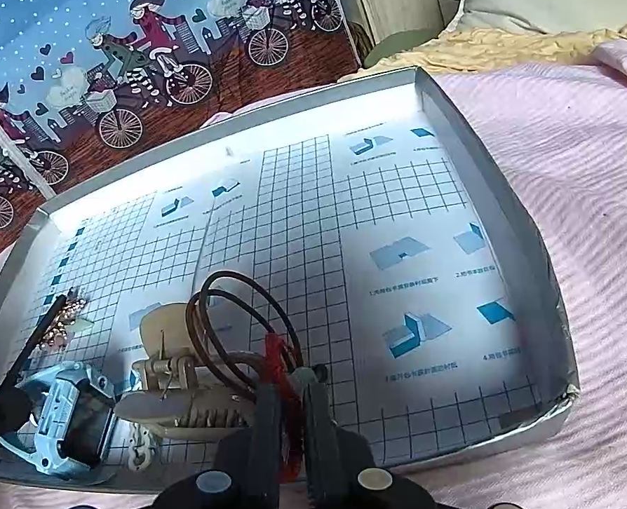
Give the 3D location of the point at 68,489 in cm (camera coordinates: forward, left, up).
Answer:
(15.2, 11.1, -10.5)

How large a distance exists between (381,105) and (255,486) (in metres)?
0.27

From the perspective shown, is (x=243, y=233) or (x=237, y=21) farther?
(x=237, y=21)

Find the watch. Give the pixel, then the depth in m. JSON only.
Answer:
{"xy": [68, 417], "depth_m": 0.161}

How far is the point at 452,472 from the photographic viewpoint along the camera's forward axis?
0.13 metres

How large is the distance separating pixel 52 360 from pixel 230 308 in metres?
0.14

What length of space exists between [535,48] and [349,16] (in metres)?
0.63

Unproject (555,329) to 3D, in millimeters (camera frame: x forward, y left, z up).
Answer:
(126, -81, -24)

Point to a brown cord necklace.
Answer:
[240,315]

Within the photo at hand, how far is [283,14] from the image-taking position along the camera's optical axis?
82.9 cm

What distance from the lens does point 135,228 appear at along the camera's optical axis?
0.31 metres

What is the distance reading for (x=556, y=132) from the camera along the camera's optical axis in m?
0.22

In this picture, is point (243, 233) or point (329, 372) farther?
point (243, 233)

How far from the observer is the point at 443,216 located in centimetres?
21.6

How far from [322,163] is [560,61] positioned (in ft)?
1.10

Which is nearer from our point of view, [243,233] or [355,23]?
[243,233]

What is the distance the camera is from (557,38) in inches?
15.80

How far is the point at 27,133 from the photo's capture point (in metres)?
0.73

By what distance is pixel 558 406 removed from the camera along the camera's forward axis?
0.10 metres
